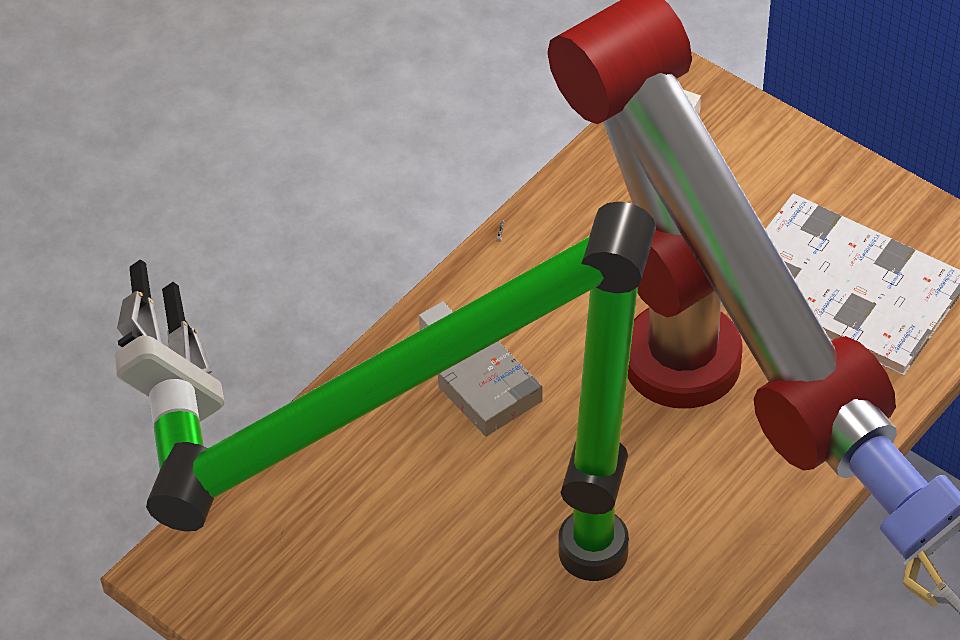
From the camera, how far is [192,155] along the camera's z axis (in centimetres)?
401.4

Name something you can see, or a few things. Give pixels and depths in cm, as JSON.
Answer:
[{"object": "box", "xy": [491, 388], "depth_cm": 263.9}]

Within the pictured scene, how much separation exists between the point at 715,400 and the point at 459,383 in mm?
273

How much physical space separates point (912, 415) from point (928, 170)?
630 millimetres

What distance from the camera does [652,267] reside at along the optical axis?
250.6 cm

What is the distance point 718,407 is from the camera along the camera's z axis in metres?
2.651

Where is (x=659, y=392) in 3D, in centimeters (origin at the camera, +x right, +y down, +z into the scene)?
(19.0, 7.7, 263.4)

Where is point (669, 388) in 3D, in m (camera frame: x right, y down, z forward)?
(0.200, 0.072, 2.627)

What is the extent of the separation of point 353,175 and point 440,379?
1.359m

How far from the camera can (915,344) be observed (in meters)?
2.675

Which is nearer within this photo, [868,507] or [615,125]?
[615,125]

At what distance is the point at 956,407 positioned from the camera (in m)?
3.471

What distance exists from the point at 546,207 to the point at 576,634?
56.5cm

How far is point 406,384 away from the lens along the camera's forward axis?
216.4 cm

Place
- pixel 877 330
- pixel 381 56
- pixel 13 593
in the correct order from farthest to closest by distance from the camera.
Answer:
1. pixel 381 56
2. pixel 13 593
3. pixel 877 330

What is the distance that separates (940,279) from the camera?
2730 mm

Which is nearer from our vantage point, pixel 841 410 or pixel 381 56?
pixel 841 410

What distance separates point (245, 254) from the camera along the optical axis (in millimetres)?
3881
